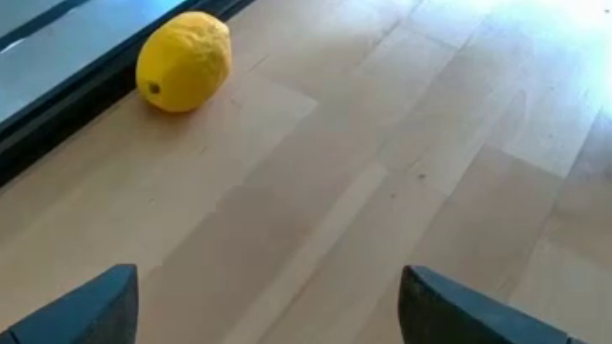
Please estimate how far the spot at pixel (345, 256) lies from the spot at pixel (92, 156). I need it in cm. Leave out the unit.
14.8
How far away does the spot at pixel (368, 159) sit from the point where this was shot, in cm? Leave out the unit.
31.5
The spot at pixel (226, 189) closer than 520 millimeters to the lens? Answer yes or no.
Yes
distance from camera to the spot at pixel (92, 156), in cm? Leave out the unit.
28.9
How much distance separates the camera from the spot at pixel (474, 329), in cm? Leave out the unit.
8.2
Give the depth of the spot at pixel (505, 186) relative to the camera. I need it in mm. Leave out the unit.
314
